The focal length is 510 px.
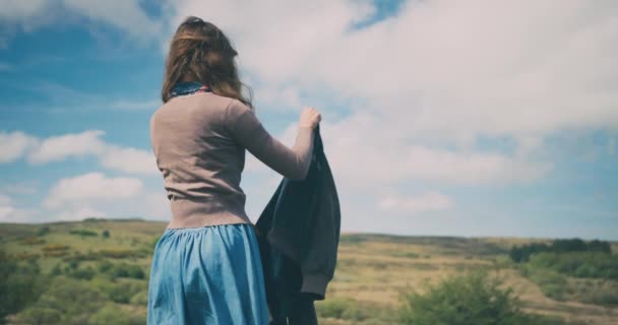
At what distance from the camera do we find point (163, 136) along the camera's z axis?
226 centimetres

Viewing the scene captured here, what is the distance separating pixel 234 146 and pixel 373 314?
38259 millimetres

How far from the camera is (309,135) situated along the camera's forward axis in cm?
230

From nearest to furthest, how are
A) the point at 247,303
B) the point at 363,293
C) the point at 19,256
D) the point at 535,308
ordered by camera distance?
the point at 247,303
the point at 535,308
the point at 19,256
the point at 363,293

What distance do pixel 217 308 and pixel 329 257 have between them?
22.6 inches

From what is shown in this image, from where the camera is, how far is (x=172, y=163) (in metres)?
2.24

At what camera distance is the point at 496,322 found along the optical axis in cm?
1577

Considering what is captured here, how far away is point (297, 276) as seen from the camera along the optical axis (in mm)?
2453

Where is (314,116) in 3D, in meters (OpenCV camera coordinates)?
(0.03, -0.22, 2.40)

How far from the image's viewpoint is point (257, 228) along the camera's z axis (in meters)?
2.50

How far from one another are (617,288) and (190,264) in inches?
1229

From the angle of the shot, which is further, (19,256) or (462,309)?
(19,256)

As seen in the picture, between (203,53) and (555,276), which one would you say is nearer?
(203,53)

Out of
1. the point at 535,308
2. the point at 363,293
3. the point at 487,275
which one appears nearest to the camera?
the point at 487,275

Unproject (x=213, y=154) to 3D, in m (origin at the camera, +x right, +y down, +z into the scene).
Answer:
(-0.41, -0.03, 2.16)

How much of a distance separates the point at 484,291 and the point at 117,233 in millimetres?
46111

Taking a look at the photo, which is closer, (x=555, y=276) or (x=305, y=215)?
(x=305, y=215)

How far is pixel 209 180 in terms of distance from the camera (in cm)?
215

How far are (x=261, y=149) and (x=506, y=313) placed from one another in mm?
15624

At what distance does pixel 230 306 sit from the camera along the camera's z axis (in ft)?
6.94

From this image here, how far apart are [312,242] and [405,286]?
19158mm

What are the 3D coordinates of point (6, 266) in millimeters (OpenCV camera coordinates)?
(-18097, 6235, 30297)

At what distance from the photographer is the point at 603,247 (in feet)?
97.0
